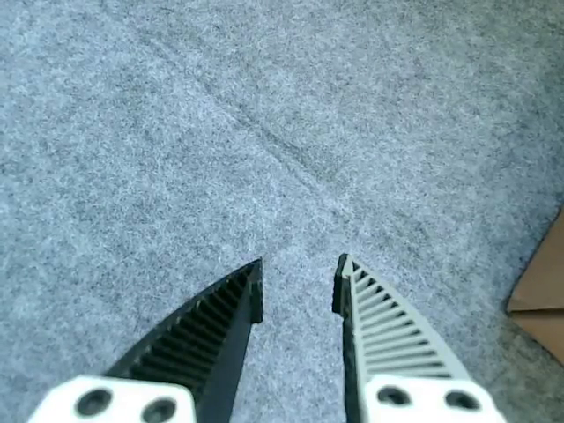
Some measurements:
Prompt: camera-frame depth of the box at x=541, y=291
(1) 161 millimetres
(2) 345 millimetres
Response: (1)

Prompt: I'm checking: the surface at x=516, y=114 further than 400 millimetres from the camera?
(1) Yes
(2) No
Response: (2)

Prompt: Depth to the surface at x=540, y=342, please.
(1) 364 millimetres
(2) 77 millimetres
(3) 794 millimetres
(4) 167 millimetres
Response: (4)

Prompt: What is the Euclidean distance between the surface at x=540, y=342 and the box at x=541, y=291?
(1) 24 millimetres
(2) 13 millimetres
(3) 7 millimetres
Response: (1)

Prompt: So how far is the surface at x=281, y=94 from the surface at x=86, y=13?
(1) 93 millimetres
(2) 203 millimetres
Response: (1)

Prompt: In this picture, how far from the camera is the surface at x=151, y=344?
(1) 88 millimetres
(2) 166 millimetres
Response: (1)

